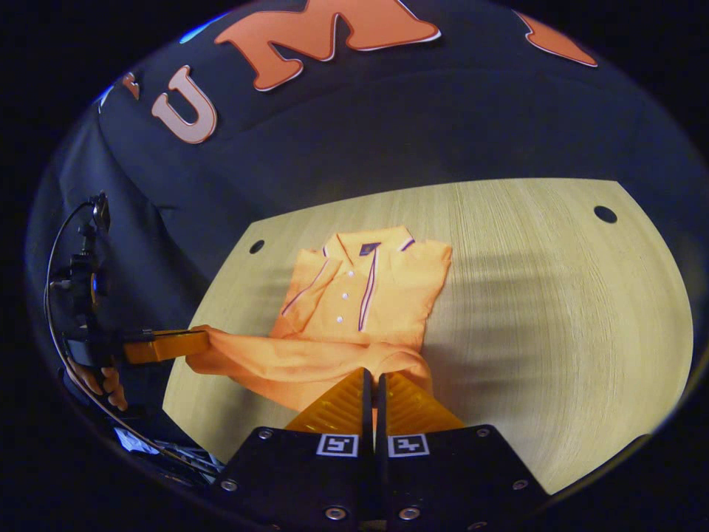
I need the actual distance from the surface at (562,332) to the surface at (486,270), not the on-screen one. 15.3cm
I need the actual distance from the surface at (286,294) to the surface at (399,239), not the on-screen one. 23.5cm
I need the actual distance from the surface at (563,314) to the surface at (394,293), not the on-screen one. 24.1cm
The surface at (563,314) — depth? 20.4cm
